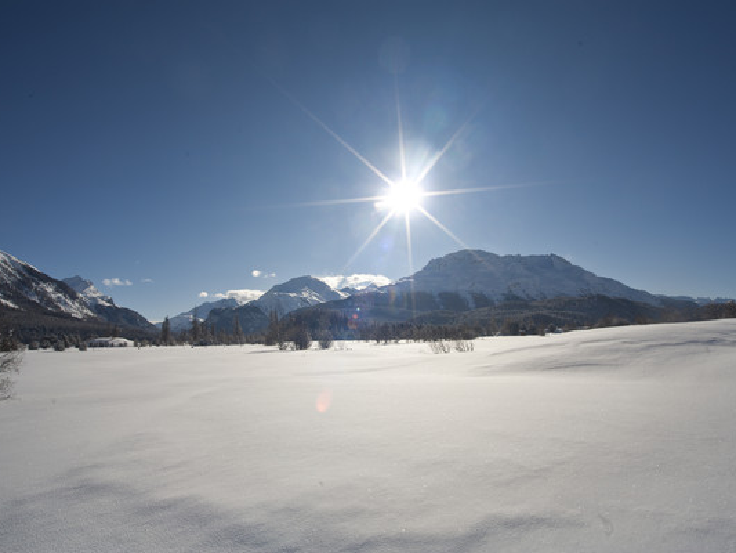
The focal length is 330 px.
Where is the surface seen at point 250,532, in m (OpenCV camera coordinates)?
(-0.74, 1.63, 2.09)

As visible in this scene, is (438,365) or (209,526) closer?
(209,526)

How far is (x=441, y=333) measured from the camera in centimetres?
4688

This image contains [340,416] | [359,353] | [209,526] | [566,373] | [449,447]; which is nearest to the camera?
[209,526]

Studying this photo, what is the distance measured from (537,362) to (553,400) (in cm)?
402

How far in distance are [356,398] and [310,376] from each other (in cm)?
475

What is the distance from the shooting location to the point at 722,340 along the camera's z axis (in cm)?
713

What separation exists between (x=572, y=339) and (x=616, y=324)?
95.0 feet

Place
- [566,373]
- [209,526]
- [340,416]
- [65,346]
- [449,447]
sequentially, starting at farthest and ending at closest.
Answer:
[65,346]
[566,373]
[340,416]
[449,447]
[209,526]

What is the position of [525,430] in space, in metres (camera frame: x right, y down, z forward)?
(1.76, 1.73, 3.66)

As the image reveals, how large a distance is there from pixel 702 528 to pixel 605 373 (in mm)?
5879

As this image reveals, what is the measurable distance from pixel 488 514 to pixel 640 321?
35.5 metres

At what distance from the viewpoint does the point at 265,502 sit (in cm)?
244

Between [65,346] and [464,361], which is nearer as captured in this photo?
[464,361]

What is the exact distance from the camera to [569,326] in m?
49.6

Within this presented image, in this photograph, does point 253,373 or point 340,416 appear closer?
point 340,416

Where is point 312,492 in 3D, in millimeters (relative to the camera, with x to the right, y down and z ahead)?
(-427, 1689, 2563)

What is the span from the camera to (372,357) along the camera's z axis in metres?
20.1

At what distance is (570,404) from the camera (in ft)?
15.1

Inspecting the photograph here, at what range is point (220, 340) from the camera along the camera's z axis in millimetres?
74522

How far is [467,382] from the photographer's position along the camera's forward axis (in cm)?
733

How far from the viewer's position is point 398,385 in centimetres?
753

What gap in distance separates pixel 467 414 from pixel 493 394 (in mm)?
1409
